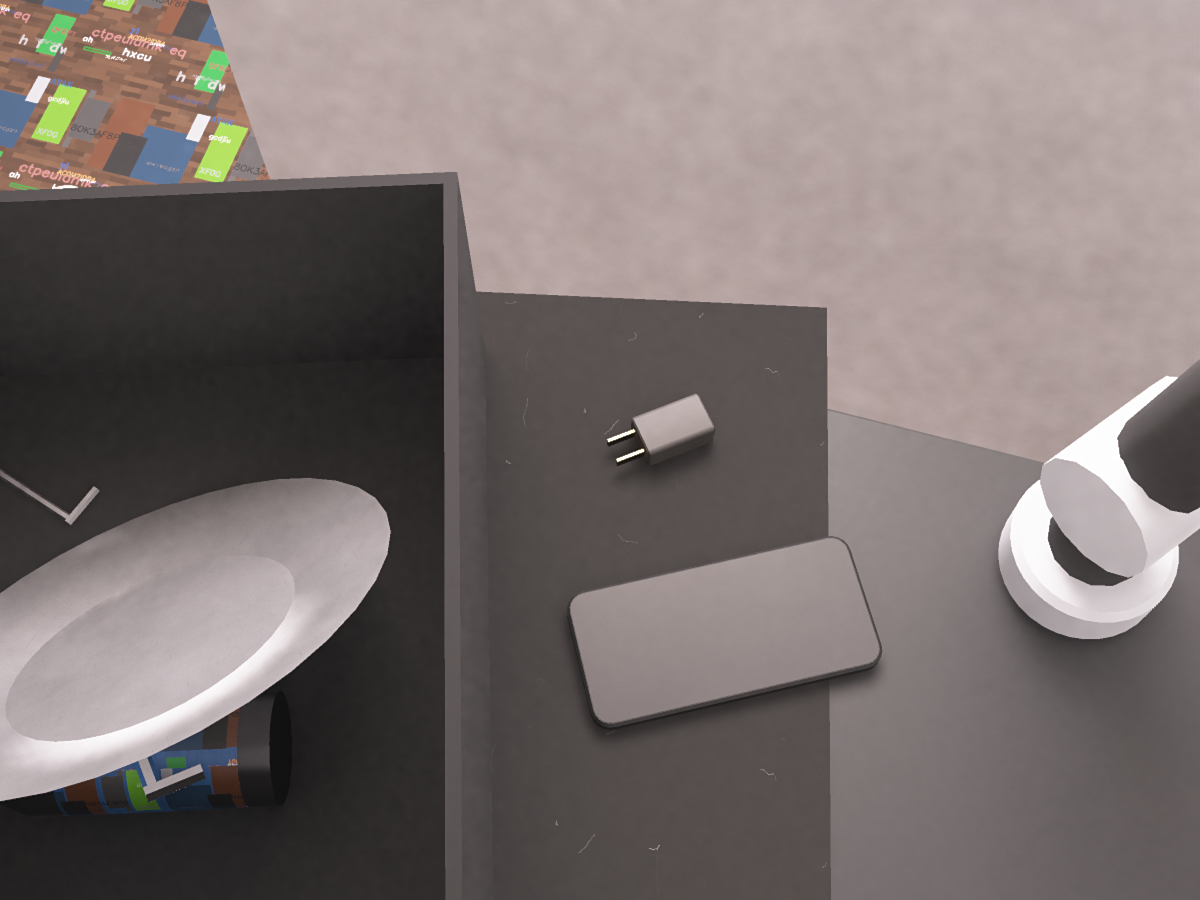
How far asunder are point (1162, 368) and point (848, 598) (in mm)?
585

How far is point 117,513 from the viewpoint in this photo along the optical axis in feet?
2.667

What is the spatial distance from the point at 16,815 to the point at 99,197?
1.003 feet

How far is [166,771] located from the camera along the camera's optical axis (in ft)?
2.307

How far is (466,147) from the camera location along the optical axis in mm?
1242

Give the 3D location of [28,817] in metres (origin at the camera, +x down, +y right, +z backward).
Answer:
(0.181, -0.281, -0.745)

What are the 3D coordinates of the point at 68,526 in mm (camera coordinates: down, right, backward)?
(41, -285, -810)

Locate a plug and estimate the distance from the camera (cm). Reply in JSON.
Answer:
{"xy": [668, 431], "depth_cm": 81.5}

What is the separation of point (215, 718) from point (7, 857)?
212mm

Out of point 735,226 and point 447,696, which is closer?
point 447,696

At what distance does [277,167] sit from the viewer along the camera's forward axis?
1.354 m

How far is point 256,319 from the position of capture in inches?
31.67

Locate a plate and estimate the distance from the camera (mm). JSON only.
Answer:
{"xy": [175, 623], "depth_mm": 716}

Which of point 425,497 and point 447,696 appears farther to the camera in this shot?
point 425,497

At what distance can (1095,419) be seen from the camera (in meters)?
1.344

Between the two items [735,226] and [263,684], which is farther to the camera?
[735,226]

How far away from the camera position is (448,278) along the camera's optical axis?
2.227ft

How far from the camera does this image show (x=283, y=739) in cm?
73.7

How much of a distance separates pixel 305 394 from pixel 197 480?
75 millimetres
